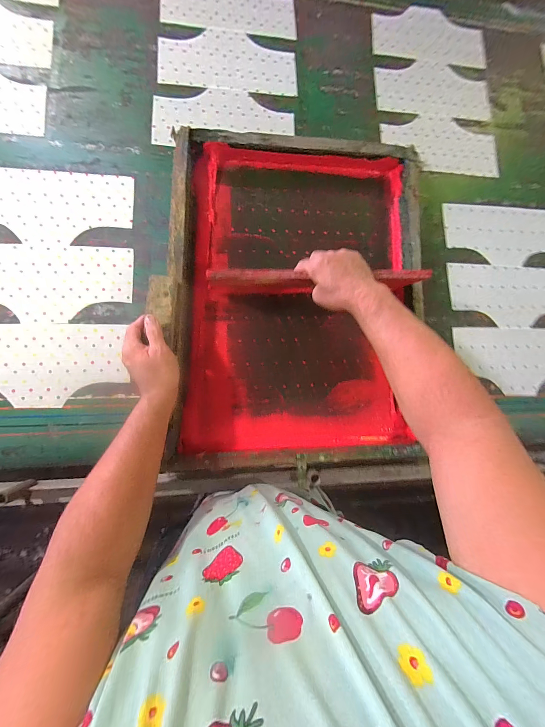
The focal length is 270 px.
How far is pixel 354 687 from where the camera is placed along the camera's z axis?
0.529ft

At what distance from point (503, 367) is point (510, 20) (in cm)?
99.8

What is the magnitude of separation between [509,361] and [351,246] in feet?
1.481

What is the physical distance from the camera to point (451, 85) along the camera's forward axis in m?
0.697

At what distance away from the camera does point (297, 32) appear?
2.158 feet

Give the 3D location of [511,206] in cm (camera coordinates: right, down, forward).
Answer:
(58.1, -38.3, 65.3)

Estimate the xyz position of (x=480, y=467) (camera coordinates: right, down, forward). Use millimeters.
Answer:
(197, 99, 254)

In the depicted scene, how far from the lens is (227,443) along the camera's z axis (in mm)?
514

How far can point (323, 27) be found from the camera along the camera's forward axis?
0.669 m

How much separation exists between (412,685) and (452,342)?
60.6cm

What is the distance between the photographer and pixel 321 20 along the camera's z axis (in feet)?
2.192

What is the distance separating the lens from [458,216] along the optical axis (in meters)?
0.649

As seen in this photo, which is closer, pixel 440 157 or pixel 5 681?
pixel 5 681

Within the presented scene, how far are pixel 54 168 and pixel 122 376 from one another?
448 mm

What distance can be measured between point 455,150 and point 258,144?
514 millimetres

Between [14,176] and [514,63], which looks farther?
[514,63]

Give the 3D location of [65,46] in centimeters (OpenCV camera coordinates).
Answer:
(-44.7, -68.5, 58.0)

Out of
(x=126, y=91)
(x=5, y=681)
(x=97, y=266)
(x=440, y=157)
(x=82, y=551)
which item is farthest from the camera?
(x=440, y=157)

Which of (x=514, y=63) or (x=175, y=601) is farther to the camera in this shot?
(x=514, y=63)

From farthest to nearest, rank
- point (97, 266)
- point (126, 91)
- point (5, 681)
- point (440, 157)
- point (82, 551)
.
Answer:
point (440, 157), point (126, 91), point (97, 266), point (82, 551), point (5, 681)

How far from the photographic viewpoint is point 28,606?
0.254 metres

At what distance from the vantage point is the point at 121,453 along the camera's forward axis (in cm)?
35.4

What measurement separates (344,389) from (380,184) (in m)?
0.484
